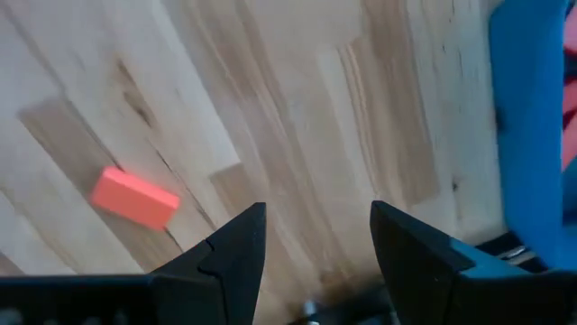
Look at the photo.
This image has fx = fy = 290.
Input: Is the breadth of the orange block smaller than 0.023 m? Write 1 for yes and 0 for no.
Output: 0
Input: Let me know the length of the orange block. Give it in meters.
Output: 0.062
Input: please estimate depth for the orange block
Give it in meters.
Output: 0.232
